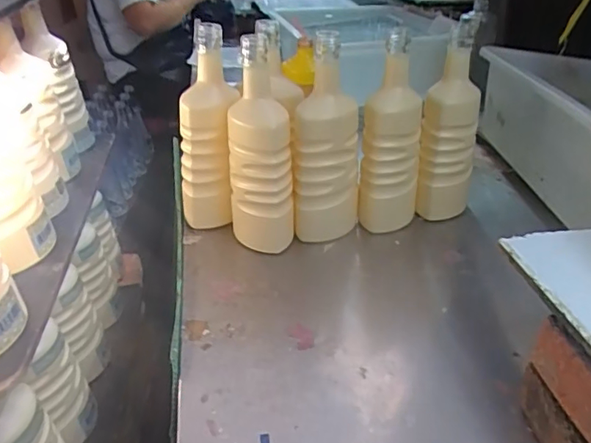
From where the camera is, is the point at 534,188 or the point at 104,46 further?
the point at 104,46

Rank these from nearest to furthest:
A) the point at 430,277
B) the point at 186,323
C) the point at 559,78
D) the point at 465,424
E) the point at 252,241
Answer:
the point at 465,424
the point at 186,323
the point at 430,277
the point at 252,241
the point at 559,78

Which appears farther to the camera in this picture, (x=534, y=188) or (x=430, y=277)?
(x=534, y=188)

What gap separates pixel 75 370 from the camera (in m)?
0.709

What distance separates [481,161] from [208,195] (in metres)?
0.507

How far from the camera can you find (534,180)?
0.742 m

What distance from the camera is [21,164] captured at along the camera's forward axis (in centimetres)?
59.0

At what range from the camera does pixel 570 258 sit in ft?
1.510

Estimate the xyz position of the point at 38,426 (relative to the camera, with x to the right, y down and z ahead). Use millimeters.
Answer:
(-277, 222, 570)

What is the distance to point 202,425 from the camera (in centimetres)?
44.2

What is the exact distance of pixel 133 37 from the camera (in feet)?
4.496

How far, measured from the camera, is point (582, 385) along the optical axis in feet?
1.163

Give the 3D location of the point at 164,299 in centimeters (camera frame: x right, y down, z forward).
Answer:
(-40.4, 24.1, 161.0)

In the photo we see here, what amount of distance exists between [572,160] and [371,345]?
1.154 ft

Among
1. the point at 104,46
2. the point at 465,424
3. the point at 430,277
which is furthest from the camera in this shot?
the point at 104,46

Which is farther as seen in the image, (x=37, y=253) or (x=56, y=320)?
(x=56, y=320)

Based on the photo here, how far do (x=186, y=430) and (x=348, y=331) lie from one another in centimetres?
19.1

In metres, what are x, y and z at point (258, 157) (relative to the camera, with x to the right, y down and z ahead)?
(-0.042, -0.074, 0.591)

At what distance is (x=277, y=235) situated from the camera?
0.656m

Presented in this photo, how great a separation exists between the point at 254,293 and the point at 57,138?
1.173 ft

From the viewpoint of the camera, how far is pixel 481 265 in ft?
2.084

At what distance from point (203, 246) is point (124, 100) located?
775 millimetres

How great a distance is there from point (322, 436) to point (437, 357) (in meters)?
0.149
